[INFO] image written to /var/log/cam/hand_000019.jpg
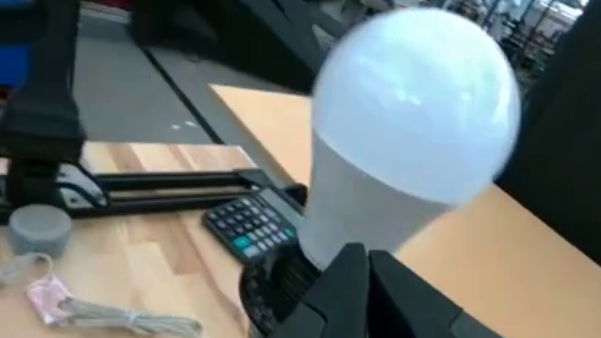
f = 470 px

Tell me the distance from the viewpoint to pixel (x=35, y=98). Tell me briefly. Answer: About 52.2 cm from the camera.
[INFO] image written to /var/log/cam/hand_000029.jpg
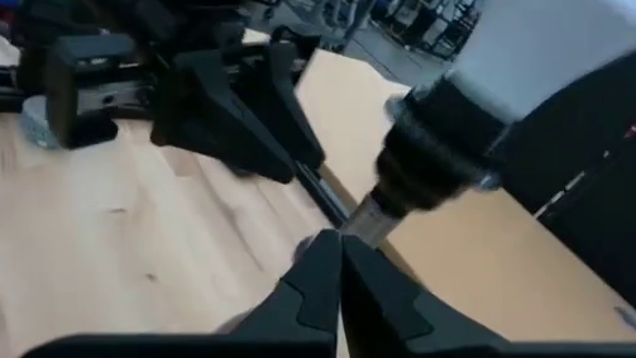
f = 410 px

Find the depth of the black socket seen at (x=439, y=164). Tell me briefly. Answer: Approximately 15.2 cm.
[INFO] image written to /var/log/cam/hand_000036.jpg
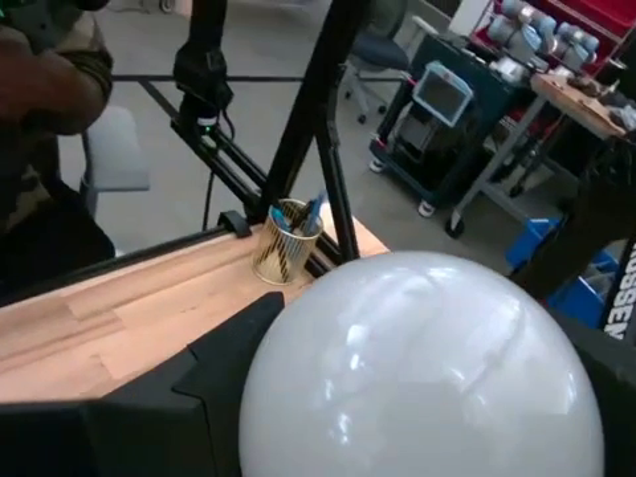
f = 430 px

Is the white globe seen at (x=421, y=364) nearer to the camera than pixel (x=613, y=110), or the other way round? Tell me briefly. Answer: The white globe seen at (x=421, y=364).
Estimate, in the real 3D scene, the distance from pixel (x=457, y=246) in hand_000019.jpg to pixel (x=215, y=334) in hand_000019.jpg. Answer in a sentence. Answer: That's roughly 57.7 cm.
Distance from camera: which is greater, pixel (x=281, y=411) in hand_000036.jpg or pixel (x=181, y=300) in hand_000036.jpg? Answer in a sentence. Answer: Pixel (x=181, y=300) in hand_000036.jpg is more distant.
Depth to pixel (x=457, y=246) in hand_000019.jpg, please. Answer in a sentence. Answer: It's roughly 93.9 cm from the lens.
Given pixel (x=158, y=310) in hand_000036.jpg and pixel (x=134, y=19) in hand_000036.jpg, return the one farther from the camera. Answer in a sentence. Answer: It's pixel (x=134, y=19) in hand_000036.jpg.
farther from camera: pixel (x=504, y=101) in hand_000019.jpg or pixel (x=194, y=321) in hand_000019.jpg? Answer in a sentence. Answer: Pixel (x=194, y=321) in hand_000019.jpg lies farther out.
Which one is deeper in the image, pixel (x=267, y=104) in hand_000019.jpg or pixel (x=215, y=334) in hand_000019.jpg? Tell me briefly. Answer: Probably pixel (x=267, y=104) in hand_000019.jpg.
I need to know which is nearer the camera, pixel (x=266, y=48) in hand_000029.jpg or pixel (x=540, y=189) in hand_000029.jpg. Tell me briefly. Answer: Pixel (x=266, y=48) in hand_000029.jpg, by the look of it.
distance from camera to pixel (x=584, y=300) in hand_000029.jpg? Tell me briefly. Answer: About 97.1 cm from the camera.
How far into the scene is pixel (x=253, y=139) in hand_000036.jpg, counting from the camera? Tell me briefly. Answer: Approximately 241.8 cm.
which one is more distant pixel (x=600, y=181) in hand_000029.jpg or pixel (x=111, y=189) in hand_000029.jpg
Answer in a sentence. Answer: It's pixel (x=600, y=181) in hand_000029.jpg.
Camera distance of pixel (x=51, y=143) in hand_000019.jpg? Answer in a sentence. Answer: Pixel (x=51, y=143) in hand_000019.jpg sits about 54.5 cm away.
